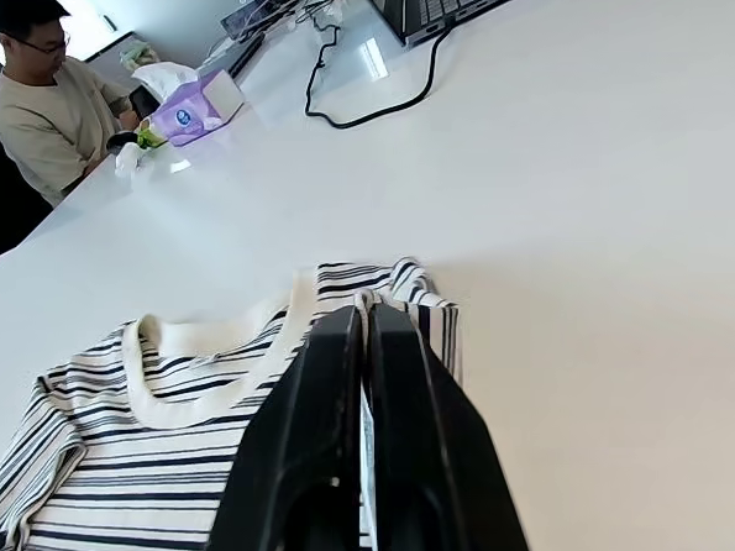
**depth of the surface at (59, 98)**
Roughly 1.142 m

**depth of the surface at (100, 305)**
Roughly 0.403 m

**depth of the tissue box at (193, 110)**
Roughly 0.619 m

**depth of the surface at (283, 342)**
Roughly 0.224 m

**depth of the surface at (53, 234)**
Roughly 0.712 m

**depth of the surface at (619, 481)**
Roughly 0.123 m

